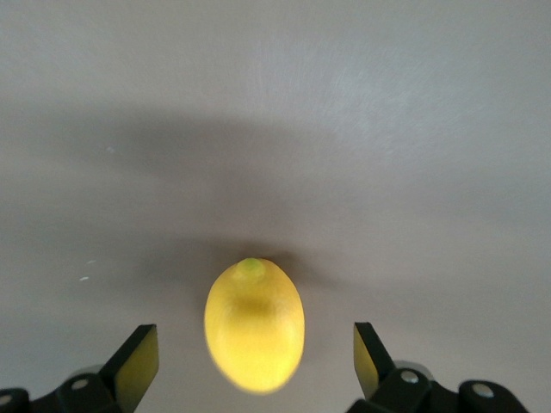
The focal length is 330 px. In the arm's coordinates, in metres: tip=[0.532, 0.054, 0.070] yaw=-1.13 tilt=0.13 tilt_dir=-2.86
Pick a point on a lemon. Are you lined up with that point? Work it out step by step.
Lemon: pixel (253, 310)
Spot straight below the gripper: (260, 293)
Error right in the picture ≈ -0.004 m
Error up in the picture ≈ -0.008 m
Picture right, in the arm's axes = (cos(yaw), sin(yaw)) = (cos(-1.13), sin(-1.13)) = (0.427, -0.904)
Picture up, in the arm's axes = (-sin(yaw), cos(yaw)) = (0.904, 0.427)
Move = error right × picture right + error up × picture up = -0.004 × (0.427, -0.904) + (-0.008) × (0.904, 0.427) = (-0.009, 0.000) m
Goal = tip + move = (0.532, 0.054) + (-0.009, 0.000) = (0.523, 0.054) m
Length of the move = √((-0.009)² + 0.000²) = 0.009 m
Lined up (within 0.02 m)? 0.009 < 0.02, so yes
